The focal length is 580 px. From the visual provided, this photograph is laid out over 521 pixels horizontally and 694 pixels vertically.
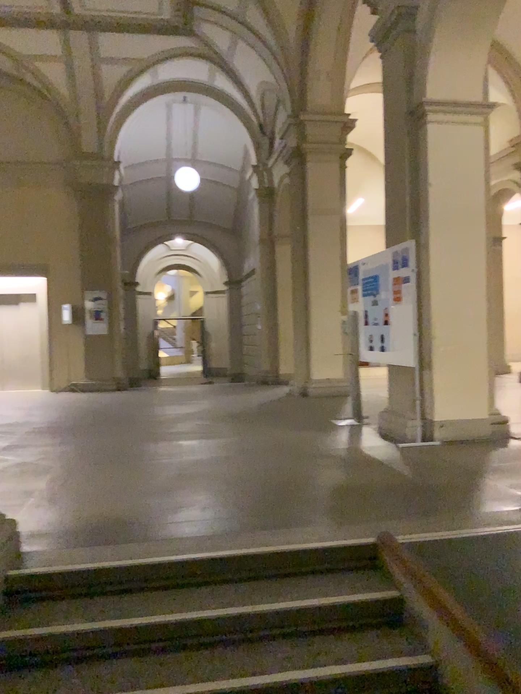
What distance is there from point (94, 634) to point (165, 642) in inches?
11.8

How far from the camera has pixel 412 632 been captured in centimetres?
252

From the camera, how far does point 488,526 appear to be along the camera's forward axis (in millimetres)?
3117

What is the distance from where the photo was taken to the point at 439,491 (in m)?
3.81

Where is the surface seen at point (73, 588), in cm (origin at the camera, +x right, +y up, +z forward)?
(-87, -116, 268)

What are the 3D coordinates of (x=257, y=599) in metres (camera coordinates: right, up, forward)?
(-0.01, -1.19, 2.64)

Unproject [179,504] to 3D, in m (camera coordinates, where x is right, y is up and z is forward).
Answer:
(-0.51, -1.04, 3.65)

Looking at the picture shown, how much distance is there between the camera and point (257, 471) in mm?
4453

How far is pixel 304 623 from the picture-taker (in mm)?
2600

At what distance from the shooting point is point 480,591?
8.11ft

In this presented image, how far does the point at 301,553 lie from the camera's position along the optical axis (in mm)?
2912

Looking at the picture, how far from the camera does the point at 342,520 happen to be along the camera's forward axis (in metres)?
3.29

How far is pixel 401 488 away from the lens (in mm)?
3910

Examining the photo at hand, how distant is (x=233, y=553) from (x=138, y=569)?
0.46m
